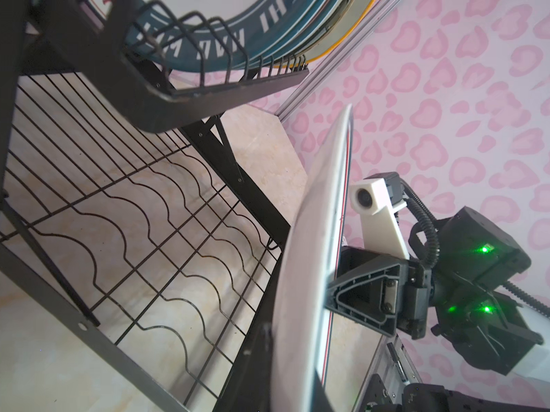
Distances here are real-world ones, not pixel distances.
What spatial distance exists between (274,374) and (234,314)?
278mm

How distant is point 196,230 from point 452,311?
0.335m

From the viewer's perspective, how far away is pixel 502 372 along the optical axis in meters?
0.234

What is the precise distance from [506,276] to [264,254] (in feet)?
1.042

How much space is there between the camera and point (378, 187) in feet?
0.724

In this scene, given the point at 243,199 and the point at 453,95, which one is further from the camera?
the point at 453,95

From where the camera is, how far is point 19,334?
197 millimetres

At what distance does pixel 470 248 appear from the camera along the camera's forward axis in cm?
22.9

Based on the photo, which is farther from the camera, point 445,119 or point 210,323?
point 445,119

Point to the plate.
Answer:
(300,286)

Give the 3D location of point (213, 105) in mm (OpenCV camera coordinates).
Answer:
(-30, -46, 112)

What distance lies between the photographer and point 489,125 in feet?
1.762

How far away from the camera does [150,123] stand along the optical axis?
0.282 feet

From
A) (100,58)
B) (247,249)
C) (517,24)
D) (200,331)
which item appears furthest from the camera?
(517,24)

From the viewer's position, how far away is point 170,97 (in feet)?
0.272

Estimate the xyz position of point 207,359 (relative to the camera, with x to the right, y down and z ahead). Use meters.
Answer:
(-0.079, 0.168, 0.271)

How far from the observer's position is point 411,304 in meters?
0.205

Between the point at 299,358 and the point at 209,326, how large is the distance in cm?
26.0
